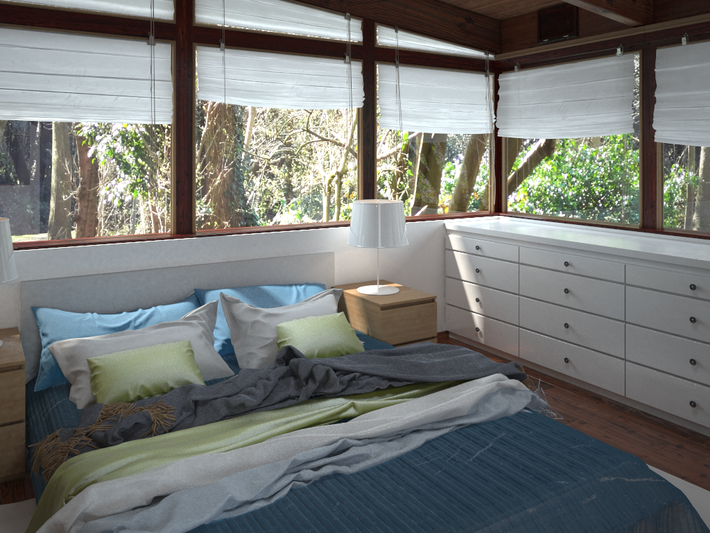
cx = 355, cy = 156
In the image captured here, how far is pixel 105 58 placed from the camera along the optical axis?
3.49 m

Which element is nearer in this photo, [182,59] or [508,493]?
[508,493]

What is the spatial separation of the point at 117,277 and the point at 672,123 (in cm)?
344

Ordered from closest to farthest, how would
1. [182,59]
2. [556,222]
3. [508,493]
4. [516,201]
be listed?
[508,493]
[182,59]
[556,222]
[516,201]

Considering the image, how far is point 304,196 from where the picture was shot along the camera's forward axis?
420cm

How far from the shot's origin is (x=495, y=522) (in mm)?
1828

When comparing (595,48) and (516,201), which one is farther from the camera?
(516,201)

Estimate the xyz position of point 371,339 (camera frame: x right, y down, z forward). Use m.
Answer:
(0.10, 1.09, 3.63)

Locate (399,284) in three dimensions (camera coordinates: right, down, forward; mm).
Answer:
(307, 880, 4155)

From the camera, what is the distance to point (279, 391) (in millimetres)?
2544

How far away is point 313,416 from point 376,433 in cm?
27

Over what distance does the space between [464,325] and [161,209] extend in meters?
2.34

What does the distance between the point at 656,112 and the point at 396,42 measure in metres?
1.85

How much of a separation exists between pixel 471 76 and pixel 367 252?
1742 millimetres

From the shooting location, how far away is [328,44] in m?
4.29

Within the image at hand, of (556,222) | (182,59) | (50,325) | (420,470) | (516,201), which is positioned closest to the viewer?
(420,470)

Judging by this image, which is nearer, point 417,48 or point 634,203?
point 634,203

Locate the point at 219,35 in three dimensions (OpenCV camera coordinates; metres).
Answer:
(-0.87, -0.78, 3.87)

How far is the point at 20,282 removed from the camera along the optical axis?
3160 mm

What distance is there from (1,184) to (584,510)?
10.1 feet

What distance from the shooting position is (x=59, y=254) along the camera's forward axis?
10.7 feet

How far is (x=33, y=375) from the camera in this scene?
10.4ft

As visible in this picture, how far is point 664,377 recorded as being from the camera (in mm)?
3176
